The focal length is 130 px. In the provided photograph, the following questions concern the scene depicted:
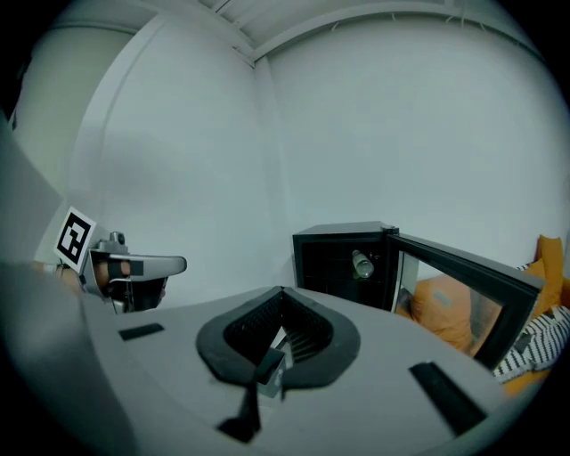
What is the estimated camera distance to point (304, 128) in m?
0.81

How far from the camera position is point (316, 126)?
0.77 metres

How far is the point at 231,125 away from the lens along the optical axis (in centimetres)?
70.6

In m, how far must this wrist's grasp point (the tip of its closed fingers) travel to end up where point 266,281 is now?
0.87

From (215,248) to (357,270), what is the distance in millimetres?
639

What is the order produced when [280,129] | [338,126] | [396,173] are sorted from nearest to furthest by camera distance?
[396,173] < [338,126] < [280,129]

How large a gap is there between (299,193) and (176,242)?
735mm

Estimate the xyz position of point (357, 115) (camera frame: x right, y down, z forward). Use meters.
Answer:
(0.440, -0.655, 0.629)

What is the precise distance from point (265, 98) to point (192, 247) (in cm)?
123.2

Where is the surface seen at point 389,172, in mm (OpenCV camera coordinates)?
(573, -279, 605)

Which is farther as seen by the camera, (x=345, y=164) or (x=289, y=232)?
(x=289, y=232)

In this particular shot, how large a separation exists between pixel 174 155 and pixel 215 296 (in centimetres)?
67.4

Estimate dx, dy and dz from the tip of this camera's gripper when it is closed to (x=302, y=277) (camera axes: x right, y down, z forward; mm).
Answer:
(81, 179, 442)

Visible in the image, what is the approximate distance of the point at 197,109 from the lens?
0.50 metres

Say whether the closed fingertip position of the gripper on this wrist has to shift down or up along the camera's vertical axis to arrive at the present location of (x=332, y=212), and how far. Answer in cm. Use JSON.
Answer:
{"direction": "up", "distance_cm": 11.9}

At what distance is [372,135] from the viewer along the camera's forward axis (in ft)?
2.01

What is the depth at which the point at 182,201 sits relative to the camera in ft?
1.59

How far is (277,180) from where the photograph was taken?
90.8 cm

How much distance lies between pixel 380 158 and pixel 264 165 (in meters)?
0.76

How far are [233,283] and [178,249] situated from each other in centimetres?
34.6

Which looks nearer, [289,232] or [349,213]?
[349,213]

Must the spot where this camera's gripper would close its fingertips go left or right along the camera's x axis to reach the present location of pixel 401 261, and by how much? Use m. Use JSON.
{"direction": "right", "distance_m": 0.345}

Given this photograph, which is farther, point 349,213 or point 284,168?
point 284,168

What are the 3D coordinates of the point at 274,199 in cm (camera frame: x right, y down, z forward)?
(-7.2, -16.9, 93.1)

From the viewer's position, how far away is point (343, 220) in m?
0.77

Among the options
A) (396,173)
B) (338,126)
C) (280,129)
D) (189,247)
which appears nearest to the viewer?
(189,247)

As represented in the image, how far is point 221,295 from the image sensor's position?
60.2 centimetres
